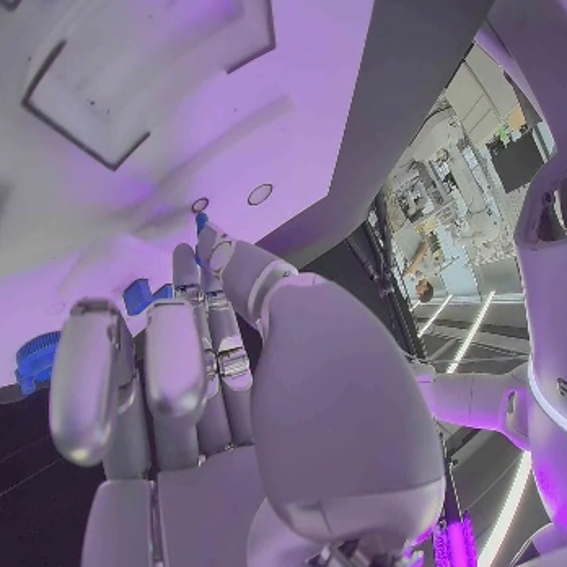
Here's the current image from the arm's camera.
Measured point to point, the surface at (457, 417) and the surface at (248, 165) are 52.4 cm apart.
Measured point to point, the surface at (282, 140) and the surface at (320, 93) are 3.5 cm apart.
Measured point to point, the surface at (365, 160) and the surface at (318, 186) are 7.1 cm apart.
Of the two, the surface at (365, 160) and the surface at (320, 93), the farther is the surface at (365, 160).
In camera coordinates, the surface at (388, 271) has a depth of 69.2 cm.
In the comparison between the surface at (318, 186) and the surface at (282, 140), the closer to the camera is the surface at (282, 140).
